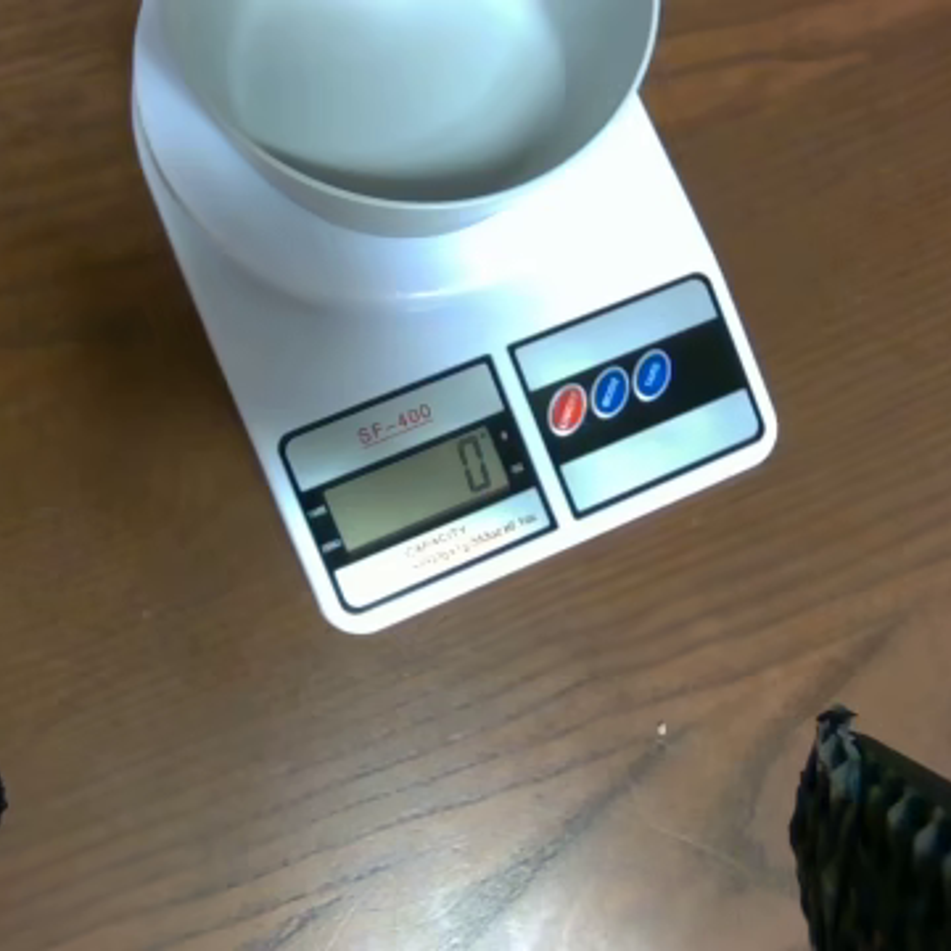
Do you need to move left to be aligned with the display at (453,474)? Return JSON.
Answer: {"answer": false}
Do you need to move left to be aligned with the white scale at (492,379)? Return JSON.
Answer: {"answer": false}
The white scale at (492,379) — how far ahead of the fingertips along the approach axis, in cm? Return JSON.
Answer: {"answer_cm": 16.9}
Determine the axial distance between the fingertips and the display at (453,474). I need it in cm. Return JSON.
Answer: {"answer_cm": 15.4}
